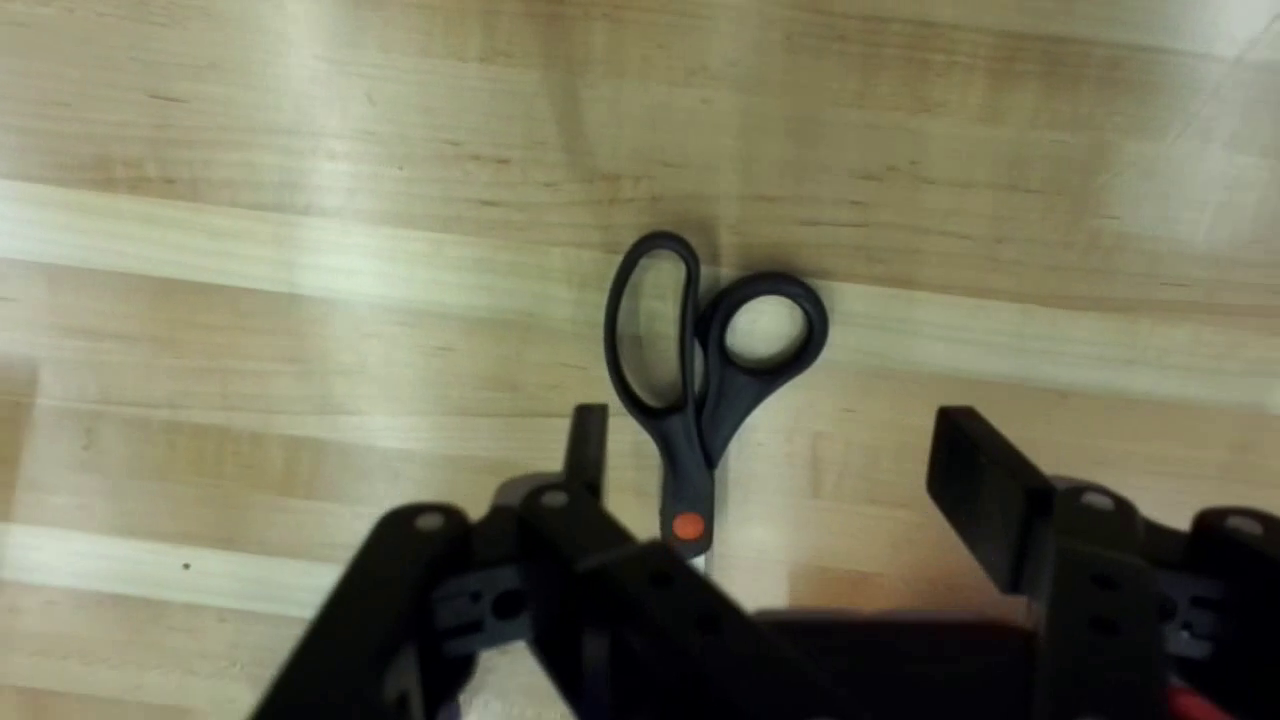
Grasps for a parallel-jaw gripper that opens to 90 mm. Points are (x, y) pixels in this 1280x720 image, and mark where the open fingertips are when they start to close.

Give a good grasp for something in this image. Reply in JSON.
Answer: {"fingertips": [[570, 320], [787, 419]]}

